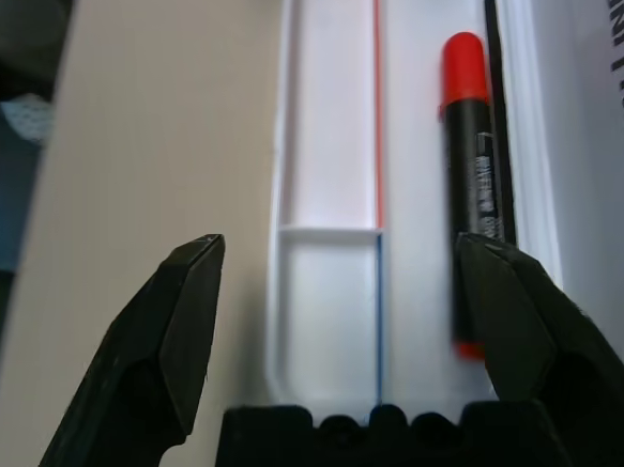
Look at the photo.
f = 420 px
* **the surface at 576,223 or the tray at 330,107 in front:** the surface at 576,223
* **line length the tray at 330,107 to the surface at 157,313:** 0.112 metres
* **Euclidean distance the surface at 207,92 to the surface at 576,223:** 0.141 metres
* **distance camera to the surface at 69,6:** 0.332 metres
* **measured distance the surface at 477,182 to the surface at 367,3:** 0.093 metres
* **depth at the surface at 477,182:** 0.148 metres
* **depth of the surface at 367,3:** 0.179 metres
